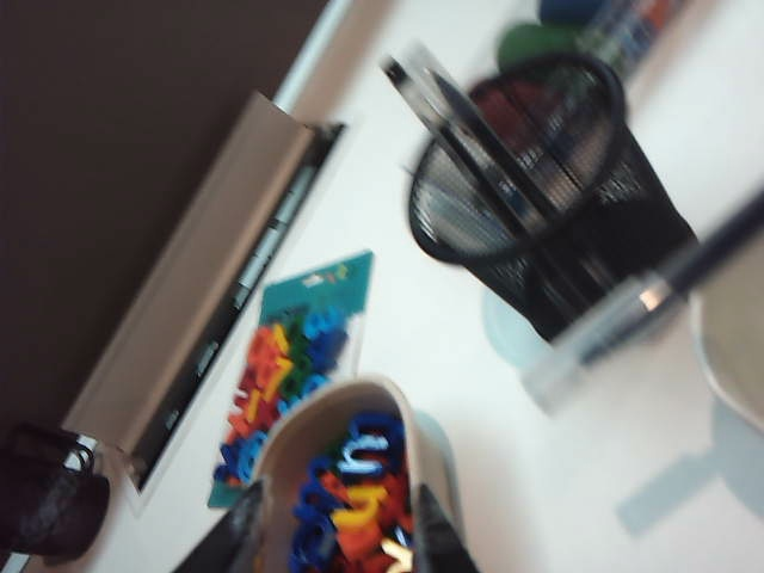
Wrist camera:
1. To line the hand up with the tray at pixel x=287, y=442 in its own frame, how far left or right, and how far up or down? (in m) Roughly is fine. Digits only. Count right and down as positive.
-0.05, 0.14
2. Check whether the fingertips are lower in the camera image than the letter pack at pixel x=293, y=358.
Yes.
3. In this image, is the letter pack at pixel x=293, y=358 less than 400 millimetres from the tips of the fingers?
Yes.
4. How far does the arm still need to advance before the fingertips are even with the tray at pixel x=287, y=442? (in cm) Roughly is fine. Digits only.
15
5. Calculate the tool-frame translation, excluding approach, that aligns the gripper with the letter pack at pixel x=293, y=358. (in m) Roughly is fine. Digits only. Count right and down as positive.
-0.06, 0.15
